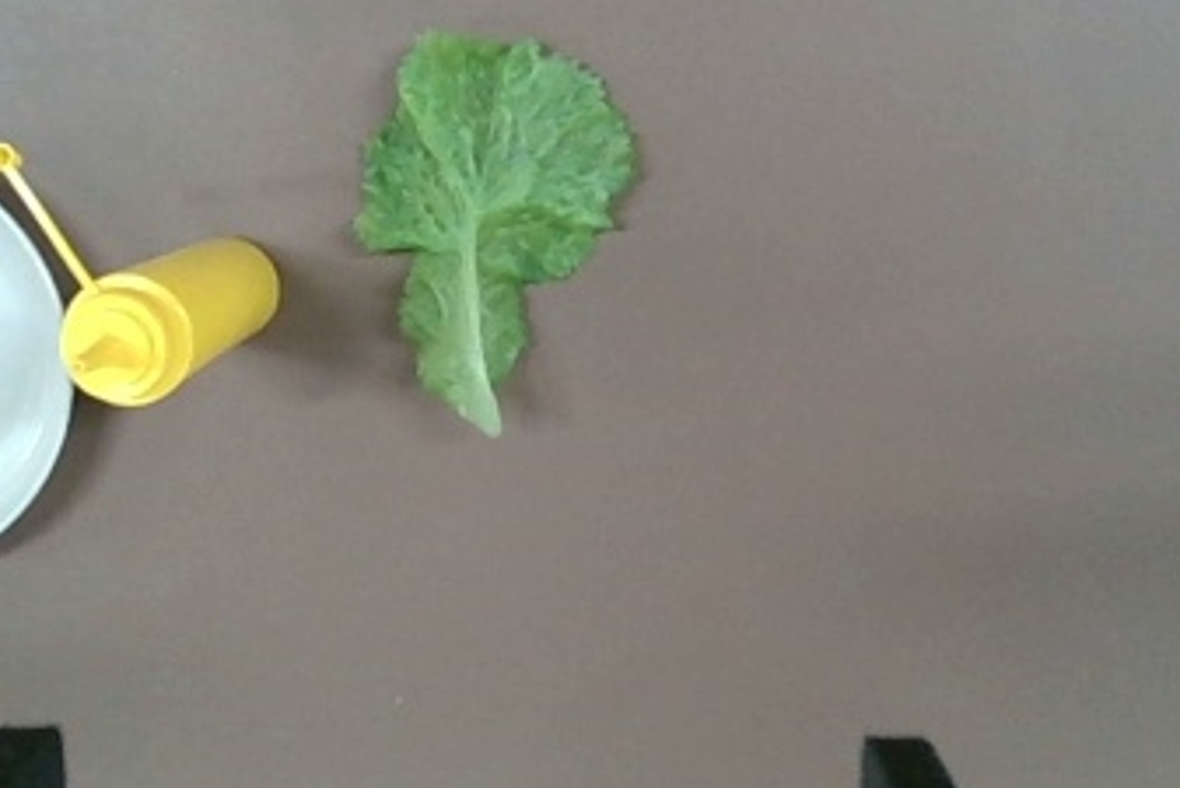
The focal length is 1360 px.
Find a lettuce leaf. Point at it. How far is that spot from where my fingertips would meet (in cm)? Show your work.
Where the fingertips would meet: at (476, 769), depth: about 16.4 cm
Lettuce leaf: at (484, 201), depth: about 58.8 cm
Ahead = object depth - fingertip depth = 58.8 - 16.4 = 42.4 cm
Right of the fingertips: about -2.4 cm
Down from the fingertips: about -9.2 cm
Total distance = sqrt(ahead^2 + right^2 + down^2) = sqrt(42.4^2 + (-2.4)^2 + (-9.2)^2) = 43.5 cm
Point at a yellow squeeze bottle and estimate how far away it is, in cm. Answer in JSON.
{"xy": [173, 323], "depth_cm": 47.4}
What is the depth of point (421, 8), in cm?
60.1
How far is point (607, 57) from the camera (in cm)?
60.1
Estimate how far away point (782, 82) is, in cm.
60.0
